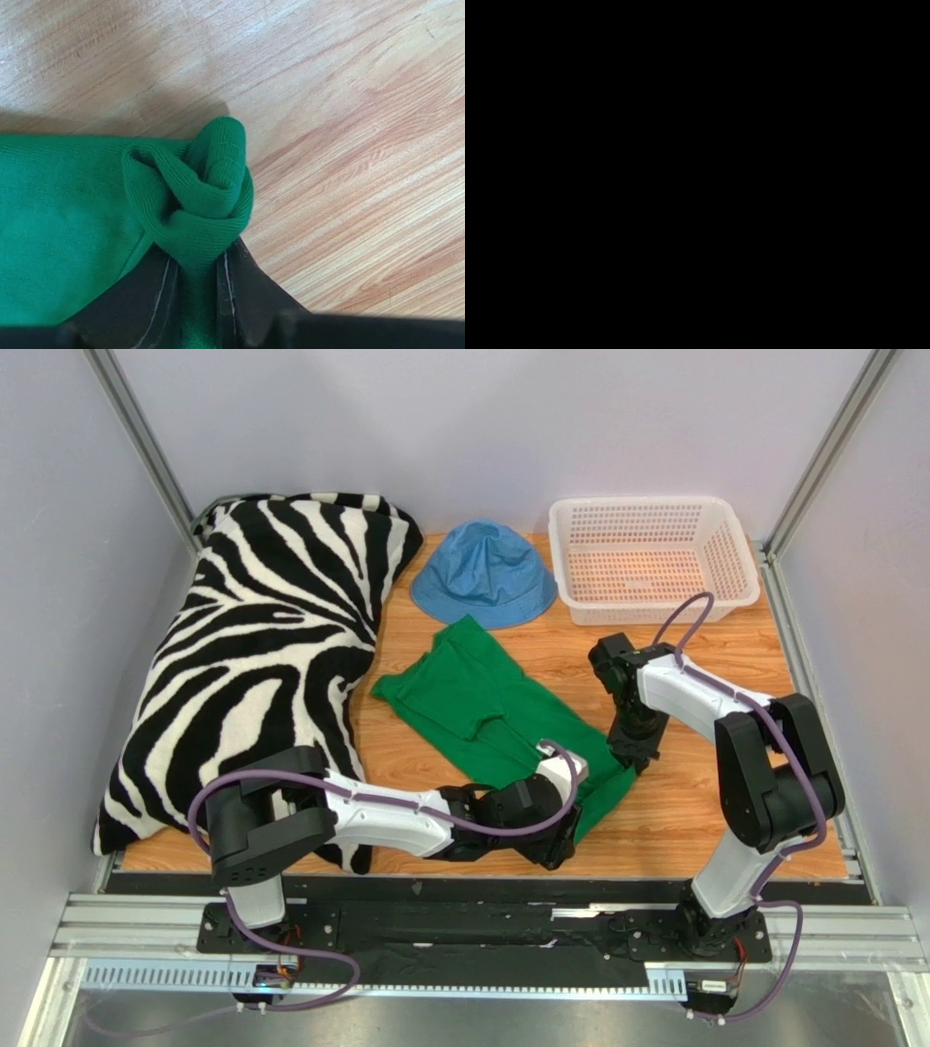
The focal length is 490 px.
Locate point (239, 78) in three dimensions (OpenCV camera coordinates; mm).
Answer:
(2, -27, 138)

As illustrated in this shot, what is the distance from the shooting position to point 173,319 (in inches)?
4.11

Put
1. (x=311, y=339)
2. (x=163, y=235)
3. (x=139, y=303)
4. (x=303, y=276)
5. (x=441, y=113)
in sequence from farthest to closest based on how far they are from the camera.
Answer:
(x=303, y=276), (x=441, y=113), (x=163, y=235), (x=139, y=303), (x=311, y=339)

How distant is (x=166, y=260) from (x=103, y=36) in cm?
5.7

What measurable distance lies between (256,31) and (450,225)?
12.7cm

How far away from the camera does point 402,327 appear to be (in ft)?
0.113

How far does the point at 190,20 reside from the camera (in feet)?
0.406

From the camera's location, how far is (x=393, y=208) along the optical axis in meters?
0.190

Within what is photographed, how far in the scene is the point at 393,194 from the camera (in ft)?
0.608

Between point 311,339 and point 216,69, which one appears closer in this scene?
point 311,339

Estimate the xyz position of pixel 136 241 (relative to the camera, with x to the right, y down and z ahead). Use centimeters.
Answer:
(-3.1, 2.2, 15.7)

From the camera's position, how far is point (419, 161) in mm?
179

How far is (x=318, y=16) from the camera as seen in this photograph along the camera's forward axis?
0.133m

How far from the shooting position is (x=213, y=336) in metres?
0.127

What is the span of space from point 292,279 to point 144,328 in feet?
0.431

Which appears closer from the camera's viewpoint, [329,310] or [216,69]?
[216,69]

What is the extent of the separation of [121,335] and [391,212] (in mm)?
144

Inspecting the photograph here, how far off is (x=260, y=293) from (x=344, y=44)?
0.266 feet

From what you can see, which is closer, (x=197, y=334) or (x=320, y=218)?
(x=197, y=334)

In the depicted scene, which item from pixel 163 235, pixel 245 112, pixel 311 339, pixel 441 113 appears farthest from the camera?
pixel 441 113

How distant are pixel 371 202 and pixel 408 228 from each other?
0.090ft

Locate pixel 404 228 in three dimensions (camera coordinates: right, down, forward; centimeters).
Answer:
(6.8, 2.2, 19.9)

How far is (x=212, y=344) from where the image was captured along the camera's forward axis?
12.8 cm
